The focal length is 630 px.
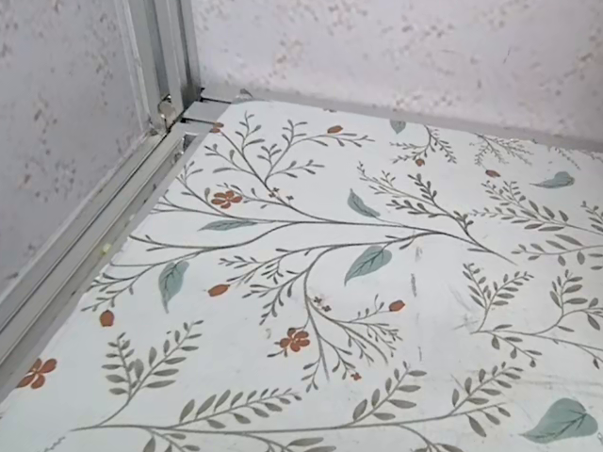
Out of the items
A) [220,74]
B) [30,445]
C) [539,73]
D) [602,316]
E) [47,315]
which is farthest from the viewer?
[220,74]

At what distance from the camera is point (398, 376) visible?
0.839 ft

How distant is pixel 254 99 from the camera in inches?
17.41

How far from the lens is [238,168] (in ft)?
1.237

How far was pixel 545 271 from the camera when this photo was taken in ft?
0.983

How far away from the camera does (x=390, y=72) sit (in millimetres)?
448

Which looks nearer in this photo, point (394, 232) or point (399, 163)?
point (394, 232)

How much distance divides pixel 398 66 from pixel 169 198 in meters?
0.184

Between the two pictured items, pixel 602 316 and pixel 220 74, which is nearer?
pixel 602 316

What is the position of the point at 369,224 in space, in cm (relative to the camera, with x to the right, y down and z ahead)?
(3.7, 0.0, 33.4)

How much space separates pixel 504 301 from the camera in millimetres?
286

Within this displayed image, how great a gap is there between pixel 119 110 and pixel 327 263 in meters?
0.207

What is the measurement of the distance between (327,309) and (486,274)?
0.081 metres

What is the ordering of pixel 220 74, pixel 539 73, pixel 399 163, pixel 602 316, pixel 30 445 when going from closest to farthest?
pixel 30 445 < pixel 602 316 < pixel 399 163 < pixel 539 73 < pixel 220 74

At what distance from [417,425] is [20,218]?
256 millimetres

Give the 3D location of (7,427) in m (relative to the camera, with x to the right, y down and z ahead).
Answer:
(-0.108, 0.072, 0.247)

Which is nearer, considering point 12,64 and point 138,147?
point 12,64

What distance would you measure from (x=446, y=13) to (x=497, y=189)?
4.86 inches

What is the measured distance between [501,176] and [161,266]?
0.195m

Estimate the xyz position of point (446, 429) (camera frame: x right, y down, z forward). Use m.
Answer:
(0.056, 0.074, 0.234)

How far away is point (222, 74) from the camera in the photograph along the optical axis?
492mm

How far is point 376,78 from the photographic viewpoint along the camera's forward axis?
1.487 ft

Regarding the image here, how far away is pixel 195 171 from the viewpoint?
376mm
